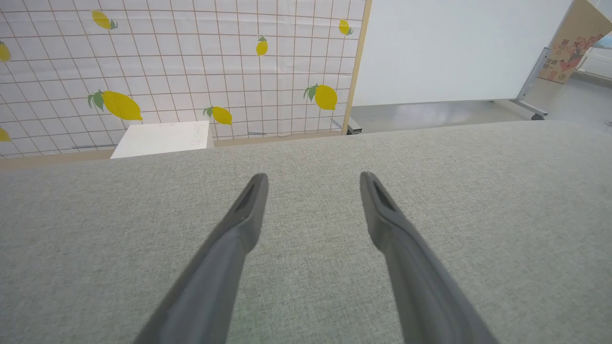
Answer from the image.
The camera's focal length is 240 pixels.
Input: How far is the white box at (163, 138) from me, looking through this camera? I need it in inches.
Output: 25.0 inches
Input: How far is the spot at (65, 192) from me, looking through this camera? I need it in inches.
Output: 7.5 inches
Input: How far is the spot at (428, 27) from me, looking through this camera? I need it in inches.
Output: 36.1 inches
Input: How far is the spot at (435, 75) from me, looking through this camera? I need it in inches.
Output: 42.0 inches
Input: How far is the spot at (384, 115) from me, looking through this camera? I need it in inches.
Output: 44.6 inches
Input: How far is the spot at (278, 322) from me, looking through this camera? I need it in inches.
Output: 4.7 inches
